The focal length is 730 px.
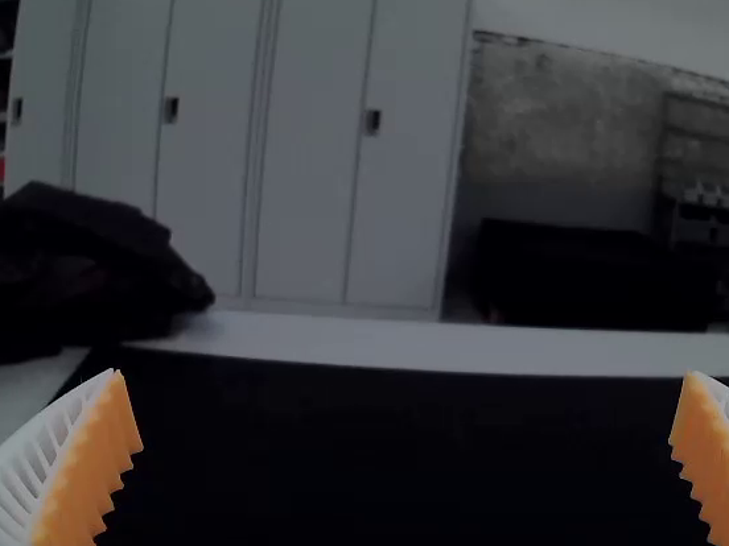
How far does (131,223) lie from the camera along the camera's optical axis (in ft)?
3.247

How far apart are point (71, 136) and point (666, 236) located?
11.100 feet

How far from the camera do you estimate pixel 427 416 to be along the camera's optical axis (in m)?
0.765

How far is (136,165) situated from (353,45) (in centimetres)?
122.7

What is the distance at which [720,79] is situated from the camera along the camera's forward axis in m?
4.032

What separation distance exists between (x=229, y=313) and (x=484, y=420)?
50.2 cm

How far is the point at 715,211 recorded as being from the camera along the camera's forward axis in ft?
13.073

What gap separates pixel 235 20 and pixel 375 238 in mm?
1301

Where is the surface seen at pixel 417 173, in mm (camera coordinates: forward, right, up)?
(3533, 259, 486)

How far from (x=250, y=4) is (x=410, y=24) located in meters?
0.788

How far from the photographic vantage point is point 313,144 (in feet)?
11.405

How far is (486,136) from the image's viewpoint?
4.053 metres

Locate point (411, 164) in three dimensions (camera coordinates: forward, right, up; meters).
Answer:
(3.519, 0.226, 0.530)

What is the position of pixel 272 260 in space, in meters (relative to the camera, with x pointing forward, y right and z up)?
(3.622, -0.460, 0.062)

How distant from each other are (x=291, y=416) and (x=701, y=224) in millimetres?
3840

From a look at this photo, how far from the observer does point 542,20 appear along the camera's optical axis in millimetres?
3899

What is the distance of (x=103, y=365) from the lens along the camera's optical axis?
0.806m

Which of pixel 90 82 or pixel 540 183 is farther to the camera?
pixel 540 183

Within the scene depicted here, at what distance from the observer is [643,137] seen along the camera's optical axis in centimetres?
410.1

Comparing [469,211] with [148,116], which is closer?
[148,116]

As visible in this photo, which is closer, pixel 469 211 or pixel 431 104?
pixel 431 104
